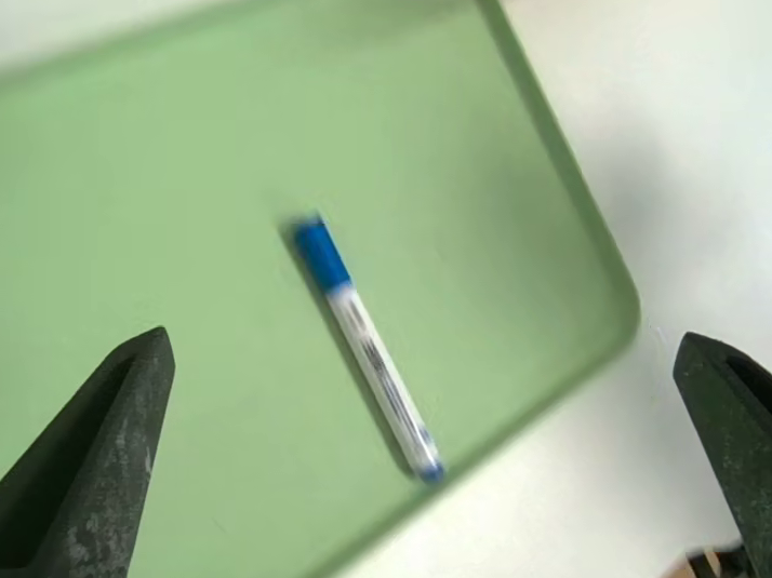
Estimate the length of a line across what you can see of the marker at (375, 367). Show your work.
True span ~ 14.6 cm
Edge pixels: (301, 219), (432, 481)
Span in the image = sqrt((432 - 301)**2 + (481 - 219)**2) = 293 px
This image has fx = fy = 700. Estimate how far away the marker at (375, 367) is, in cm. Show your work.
Depth = focal length * true span / span in the image = 700 * 14.6 / 293 = 34.9 cm
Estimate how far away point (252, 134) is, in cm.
34.5
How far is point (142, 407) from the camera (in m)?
0.11
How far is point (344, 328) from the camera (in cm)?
34.7
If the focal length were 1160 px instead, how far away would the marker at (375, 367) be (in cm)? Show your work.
Depth = focal length * true span / span in the image = 1160 * 14.6 / 293 = 57.8 cm
